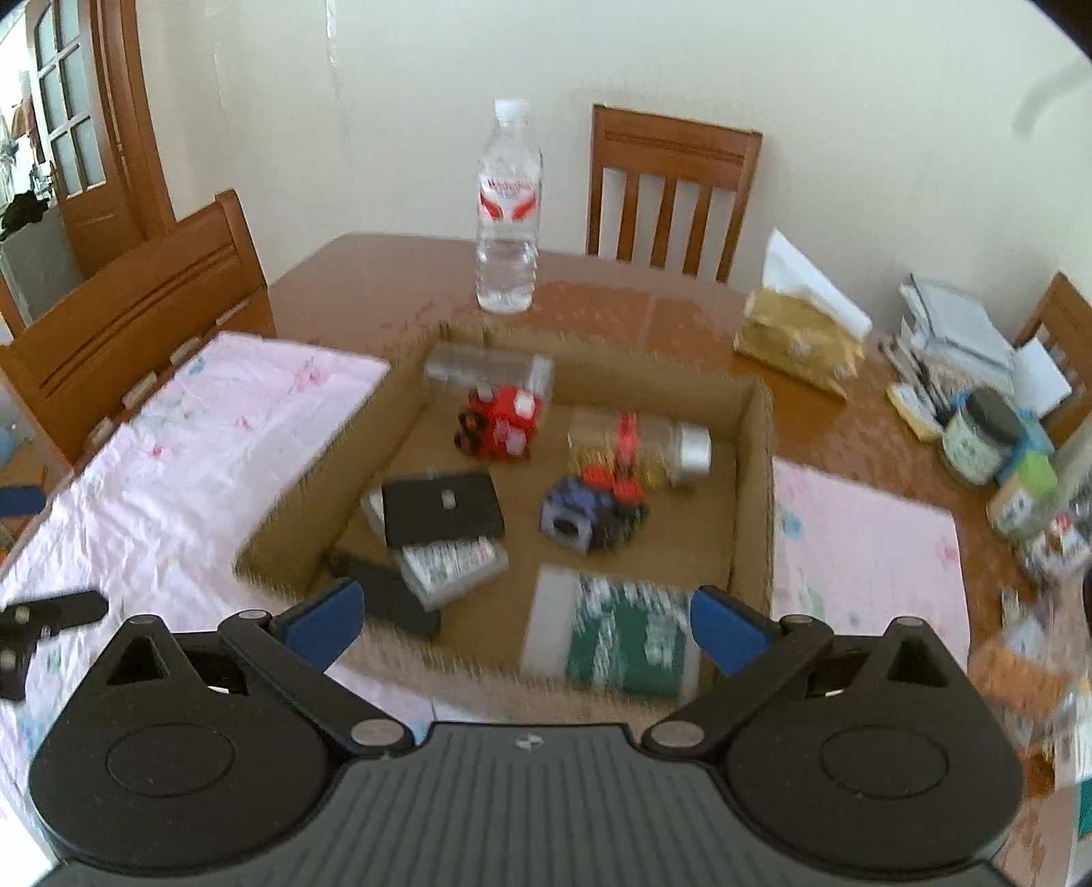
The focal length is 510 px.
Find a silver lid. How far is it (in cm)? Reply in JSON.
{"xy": [695, 445], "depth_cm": 31.2}
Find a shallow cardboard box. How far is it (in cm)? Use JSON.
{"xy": [710, 531], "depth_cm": 31.6}
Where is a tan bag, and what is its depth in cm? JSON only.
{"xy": [786, 333], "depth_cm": 43.2}
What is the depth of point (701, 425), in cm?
37.0
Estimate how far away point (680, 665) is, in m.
0.21
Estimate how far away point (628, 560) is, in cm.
30.2
